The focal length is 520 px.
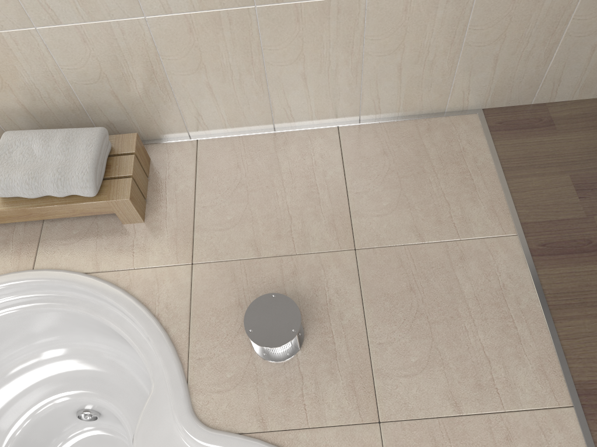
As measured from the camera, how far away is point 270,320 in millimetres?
1334

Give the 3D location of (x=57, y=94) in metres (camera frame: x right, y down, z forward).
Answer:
(-0.76, -0.41, 1.63)

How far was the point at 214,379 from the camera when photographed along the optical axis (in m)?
1.40

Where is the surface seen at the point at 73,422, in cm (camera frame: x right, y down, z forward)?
(-84, 74, 192)

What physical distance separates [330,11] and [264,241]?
70cm

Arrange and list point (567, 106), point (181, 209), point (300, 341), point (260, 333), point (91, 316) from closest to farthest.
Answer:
1. point (260, 333)
2. point (300, 341)
3. point (91, 316)
4. point (181, 209)
5. point (567, 106)

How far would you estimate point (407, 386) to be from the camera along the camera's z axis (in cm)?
136

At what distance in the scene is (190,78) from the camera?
161cm

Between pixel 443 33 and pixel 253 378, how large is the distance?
3.71ft

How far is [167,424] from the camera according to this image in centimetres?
139

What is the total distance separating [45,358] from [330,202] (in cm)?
115

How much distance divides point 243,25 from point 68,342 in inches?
48.7

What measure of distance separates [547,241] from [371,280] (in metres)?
0.54

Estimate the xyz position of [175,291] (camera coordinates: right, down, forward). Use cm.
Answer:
(-36, 20, 154)

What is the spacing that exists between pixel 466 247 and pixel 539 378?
16.2 inches

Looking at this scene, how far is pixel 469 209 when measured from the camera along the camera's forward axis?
162 centimetres

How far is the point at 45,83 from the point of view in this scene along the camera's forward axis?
1.59 meters

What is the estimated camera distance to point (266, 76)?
1624 millimetres

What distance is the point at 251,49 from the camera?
60.1 inches

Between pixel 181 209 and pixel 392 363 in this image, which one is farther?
pixel 181 209

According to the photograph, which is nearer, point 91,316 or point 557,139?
point 91,316

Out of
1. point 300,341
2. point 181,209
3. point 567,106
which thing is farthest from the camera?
point 567,106

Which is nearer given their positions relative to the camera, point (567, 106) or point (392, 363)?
point (392, 363)
